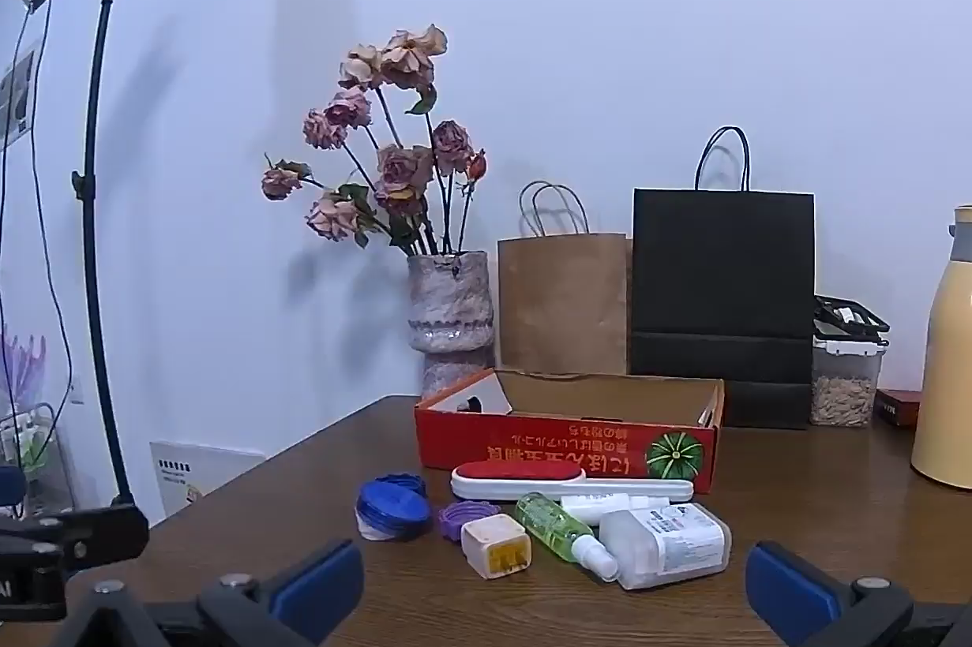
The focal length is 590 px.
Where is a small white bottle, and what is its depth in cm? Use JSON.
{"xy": [662, 544], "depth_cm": 40.2}
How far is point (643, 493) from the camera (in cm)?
55.6
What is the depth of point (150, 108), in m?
1.013
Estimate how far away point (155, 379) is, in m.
1.197
